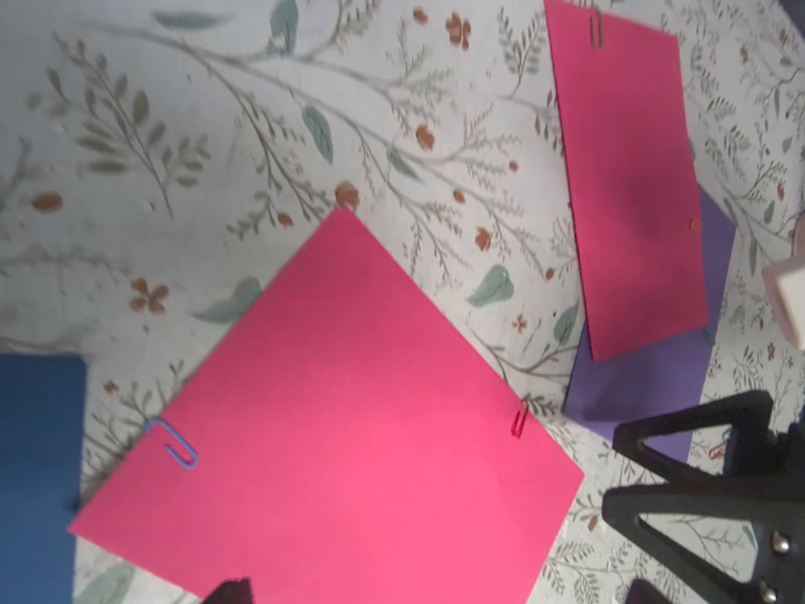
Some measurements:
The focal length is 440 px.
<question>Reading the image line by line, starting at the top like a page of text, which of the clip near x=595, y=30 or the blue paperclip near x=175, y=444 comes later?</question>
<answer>the blue paperclip</answer>
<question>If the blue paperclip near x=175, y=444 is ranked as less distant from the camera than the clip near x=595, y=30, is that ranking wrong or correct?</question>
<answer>correct</answer>
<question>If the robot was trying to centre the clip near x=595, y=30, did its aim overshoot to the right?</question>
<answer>no</answer>
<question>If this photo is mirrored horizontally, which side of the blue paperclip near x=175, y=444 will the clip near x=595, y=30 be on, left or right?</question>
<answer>left</answer>
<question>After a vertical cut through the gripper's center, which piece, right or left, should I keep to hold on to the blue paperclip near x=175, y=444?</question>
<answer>left</answer>
